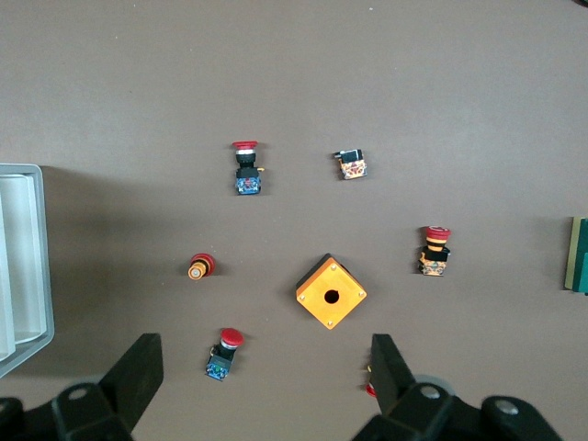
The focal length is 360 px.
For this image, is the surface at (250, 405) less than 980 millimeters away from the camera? Yes
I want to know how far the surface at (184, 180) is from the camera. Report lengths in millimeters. Looks like 547 millimeters.
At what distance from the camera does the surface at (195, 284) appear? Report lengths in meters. Roughly 0.574 meters.
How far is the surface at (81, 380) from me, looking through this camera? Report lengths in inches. Maybe 23.5 inches.
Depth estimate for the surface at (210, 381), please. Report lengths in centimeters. It's about 60.3 centimeters away.
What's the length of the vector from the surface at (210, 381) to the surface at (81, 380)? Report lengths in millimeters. Around 218 millimeters, point to point.
